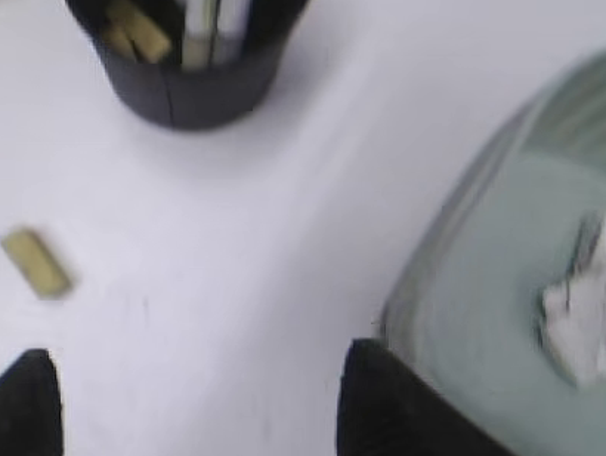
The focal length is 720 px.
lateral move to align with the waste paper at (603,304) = Right 16.5 cm
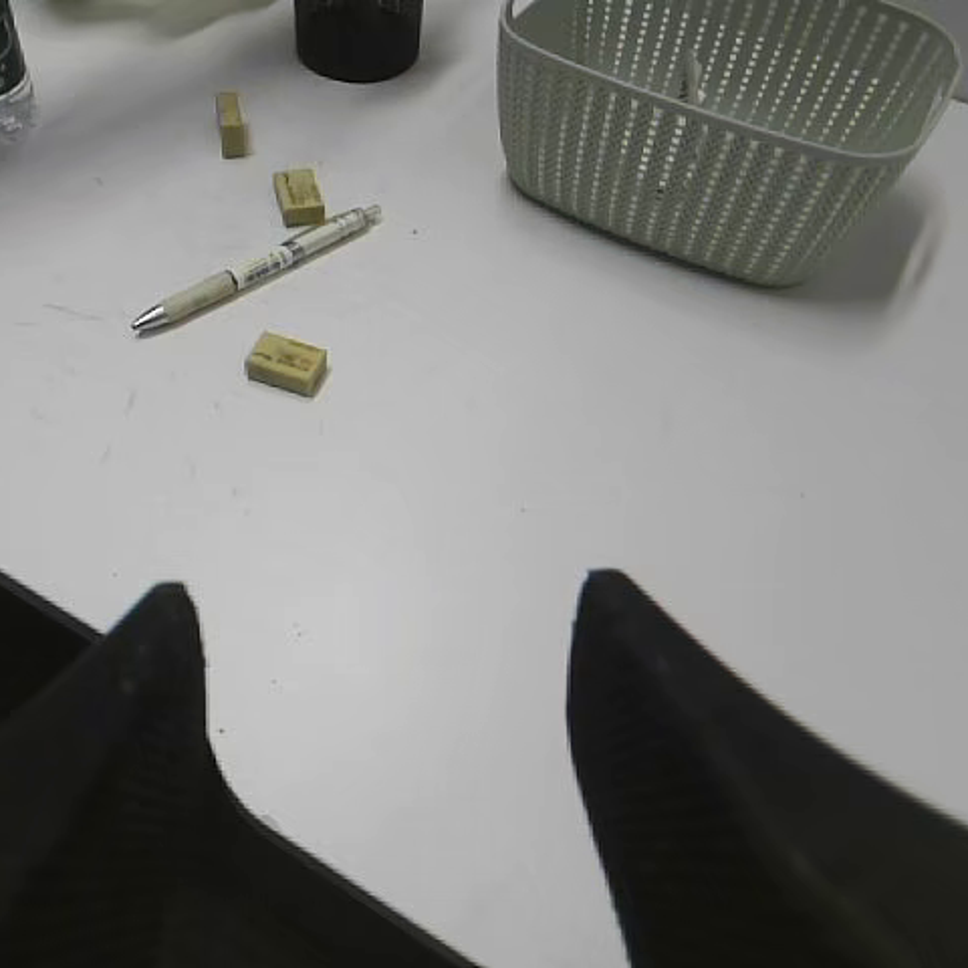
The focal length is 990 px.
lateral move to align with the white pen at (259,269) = Left 5.8 cm
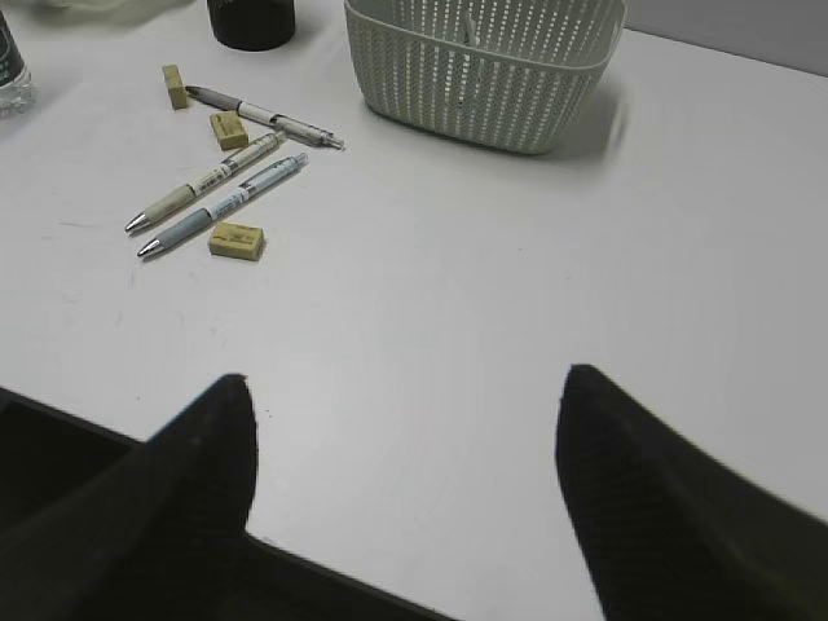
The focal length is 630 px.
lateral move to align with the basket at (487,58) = Right 6.1 cm
